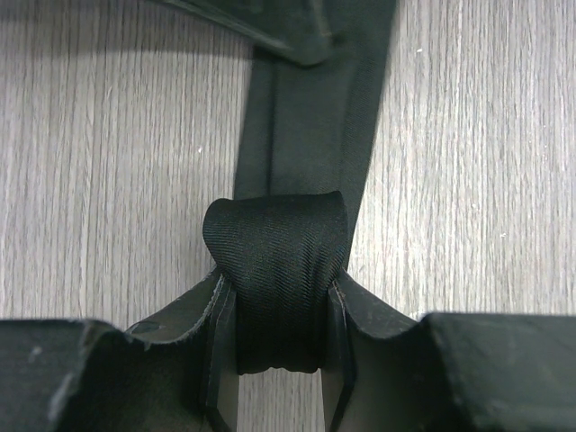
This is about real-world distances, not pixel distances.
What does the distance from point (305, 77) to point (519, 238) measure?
120 millimetres

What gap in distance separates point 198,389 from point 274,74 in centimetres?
13.2

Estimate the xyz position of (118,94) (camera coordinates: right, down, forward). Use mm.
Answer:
(-78, -56, 159)

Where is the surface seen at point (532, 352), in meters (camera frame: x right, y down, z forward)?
(0.022, 0.012, 0.032)

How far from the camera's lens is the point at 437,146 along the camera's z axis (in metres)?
0.159

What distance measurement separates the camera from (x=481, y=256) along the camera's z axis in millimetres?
157

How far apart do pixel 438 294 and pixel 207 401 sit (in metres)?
0.114

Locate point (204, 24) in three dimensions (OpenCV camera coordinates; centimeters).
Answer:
(-3.9, -8.9, 16.2)

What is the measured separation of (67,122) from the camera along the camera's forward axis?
6.22 inches

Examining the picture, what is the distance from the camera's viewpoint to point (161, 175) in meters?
0.157

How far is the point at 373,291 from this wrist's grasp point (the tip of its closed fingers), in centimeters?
4.3

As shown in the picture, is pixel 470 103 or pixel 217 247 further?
pixel 470 103

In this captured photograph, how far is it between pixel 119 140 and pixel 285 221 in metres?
0.095

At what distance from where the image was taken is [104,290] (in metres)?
0.154

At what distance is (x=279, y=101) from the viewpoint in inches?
6.14

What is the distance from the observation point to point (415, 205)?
0.517ft

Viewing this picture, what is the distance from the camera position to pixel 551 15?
6.43 inches

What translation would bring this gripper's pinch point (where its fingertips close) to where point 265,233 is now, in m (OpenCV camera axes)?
(-0.004, -0.013, -0.039)

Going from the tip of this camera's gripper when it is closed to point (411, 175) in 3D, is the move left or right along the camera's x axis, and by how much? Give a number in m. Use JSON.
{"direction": "right", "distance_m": 0.059}

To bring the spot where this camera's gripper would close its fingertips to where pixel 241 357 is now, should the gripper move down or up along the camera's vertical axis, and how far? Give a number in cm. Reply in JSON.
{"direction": "down", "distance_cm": 2.8}

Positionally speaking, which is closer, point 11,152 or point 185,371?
point 185,371

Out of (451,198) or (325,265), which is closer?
(325,265)

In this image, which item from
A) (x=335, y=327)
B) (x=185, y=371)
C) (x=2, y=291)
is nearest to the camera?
(x=185, y=371)

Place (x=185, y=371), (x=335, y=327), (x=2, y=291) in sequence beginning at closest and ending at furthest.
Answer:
(x=185, y=371), (x=335, y=327), (x=2, y=291)

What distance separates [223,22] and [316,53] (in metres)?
0.041

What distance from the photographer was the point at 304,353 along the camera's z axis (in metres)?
0.115

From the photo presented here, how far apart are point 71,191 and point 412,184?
15.2cm
